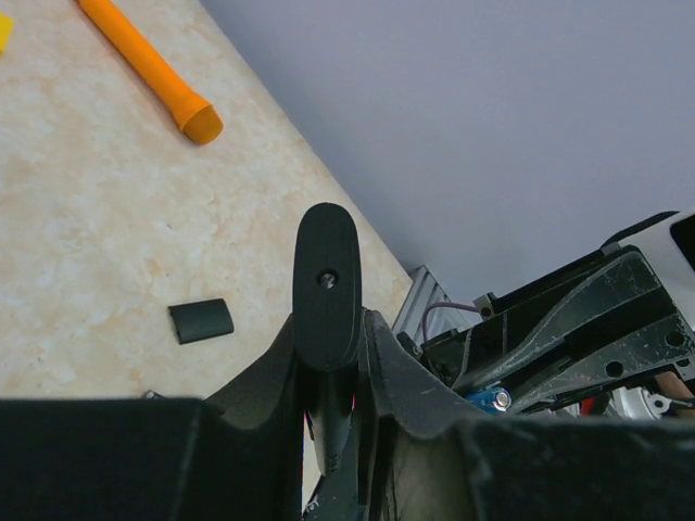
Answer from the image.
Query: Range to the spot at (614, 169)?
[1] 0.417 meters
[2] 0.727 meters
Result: [2]
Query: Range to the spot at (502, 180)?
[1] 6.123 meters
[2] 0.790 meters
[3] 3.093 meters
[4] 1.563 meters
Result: [2]
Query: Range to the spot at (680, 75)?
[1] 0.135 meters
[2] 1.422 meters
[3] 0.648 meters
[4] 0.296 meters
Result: [3]
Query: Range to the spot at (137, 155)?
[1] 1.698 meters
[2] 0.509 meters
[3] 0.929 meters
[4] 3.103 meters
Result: [2]
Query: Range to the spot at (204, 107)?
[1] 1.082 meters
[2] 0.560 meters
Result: [2]
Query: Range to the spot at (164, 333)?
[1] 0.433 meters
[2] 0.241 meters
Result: [1]
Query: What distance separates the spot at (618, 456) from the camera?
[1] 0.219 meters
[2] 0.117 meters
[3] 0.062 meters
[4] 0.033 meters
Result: [4]
